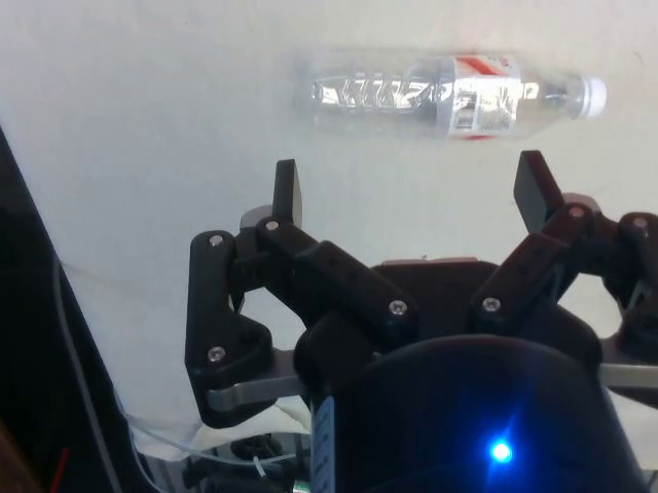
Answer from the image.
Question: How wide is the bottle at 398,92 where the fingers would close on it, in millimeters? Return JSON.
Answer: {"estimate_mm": 59}

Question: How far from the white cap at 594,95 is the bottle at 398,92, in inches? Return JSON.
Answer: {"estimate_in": 5.9}

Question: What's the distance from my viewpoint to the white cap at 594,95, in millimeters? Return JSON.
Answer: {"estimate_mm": 478}

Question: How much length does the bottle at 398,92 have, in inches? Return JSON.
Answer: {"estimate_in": 9.3}

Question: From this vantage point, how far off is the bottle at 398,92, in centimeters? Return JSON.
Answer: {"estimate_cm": 46.7}

